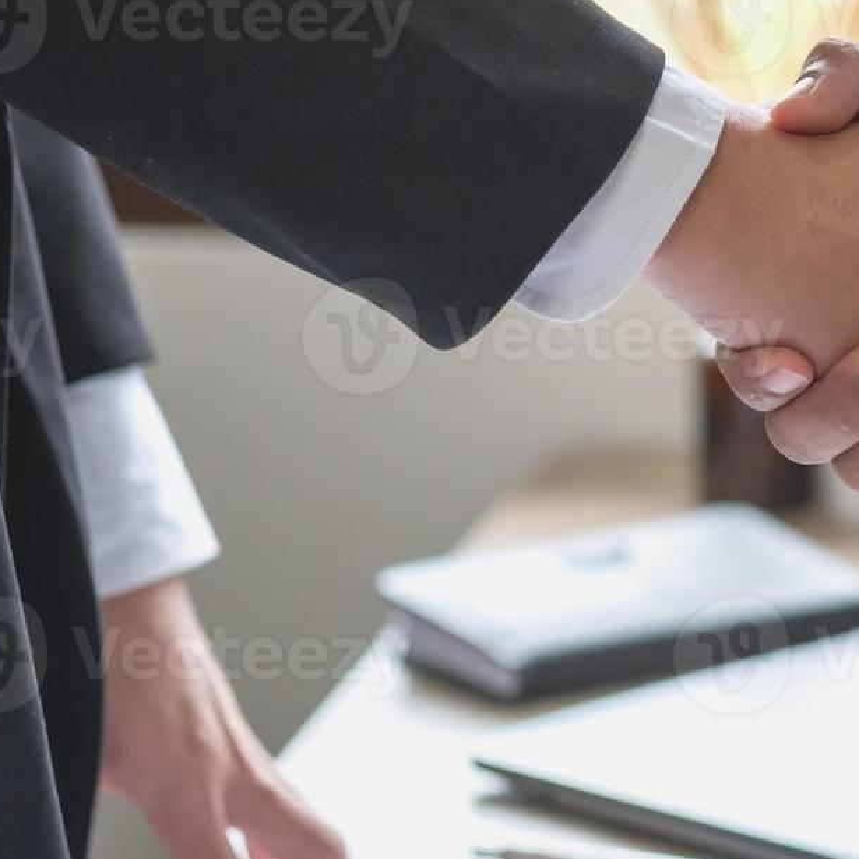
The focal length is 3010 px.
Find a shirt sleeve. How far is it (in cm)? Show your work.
Position in the image: (630, 203)
Endpoints: (552, 316), (711, 88)
Size in pixels = √((711 − 552)² + (316 − 88)²) = 278 px
True size ≈ 8.9 cm
Depth = focal length × true size ÷ size in pixels = 3010 × 8.9 ÷ 278 = 96.4 cm
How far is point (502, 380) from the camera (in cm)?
157.3
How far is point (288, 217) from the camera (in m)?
0.887
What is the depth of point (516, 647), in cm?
116.9
